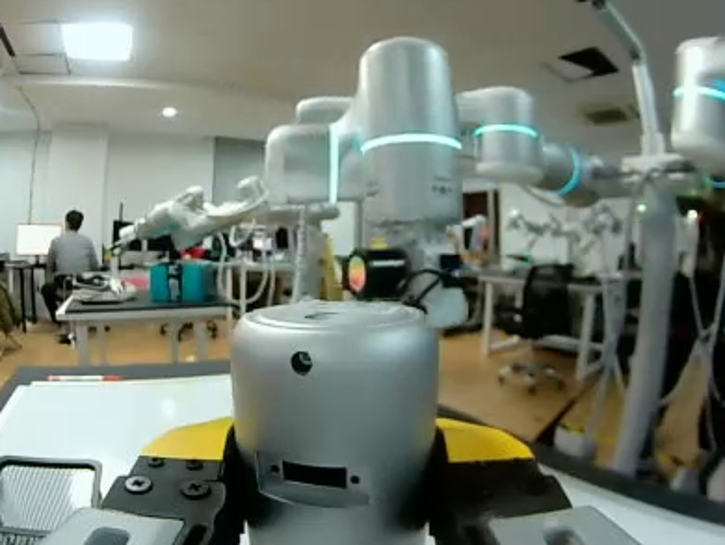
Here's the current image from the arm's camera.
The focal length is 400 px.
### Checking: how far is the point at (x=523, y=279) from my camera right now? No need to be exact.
309 centimetres.

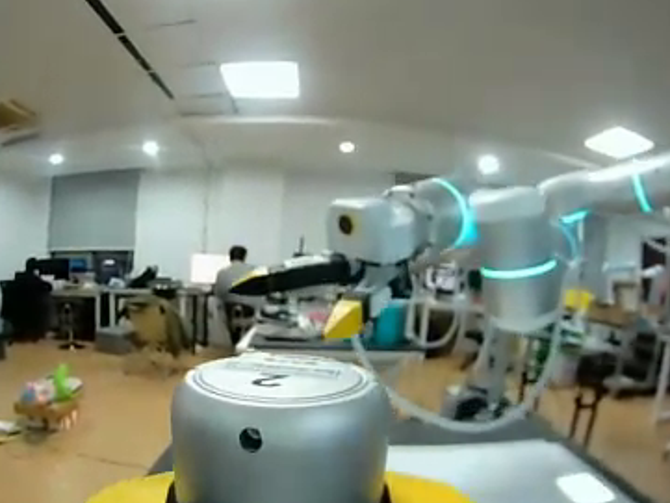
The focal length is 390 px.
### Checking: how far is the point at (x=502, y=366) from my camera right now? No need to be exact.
209 centimetres.

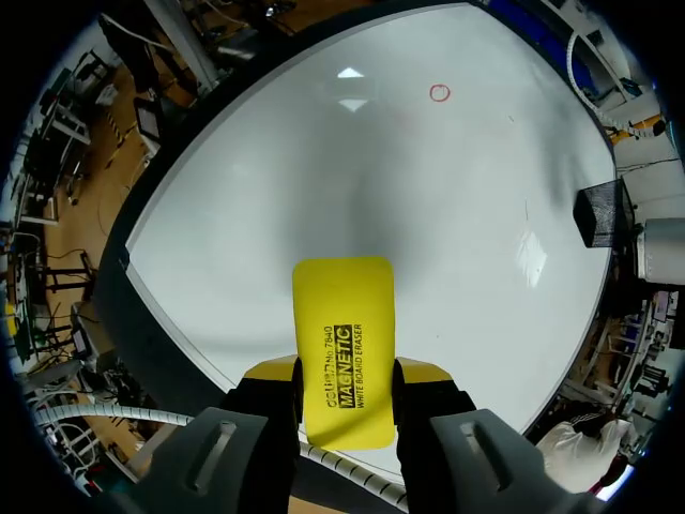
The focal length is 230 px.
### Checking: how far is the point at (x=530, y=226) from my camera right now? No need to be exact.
19 centimetres.

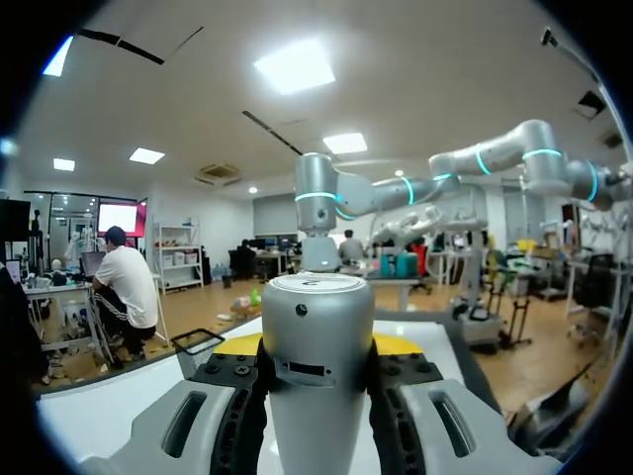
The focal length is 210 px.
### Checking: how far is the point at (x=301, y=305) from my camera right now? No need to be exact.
7 centimetres.

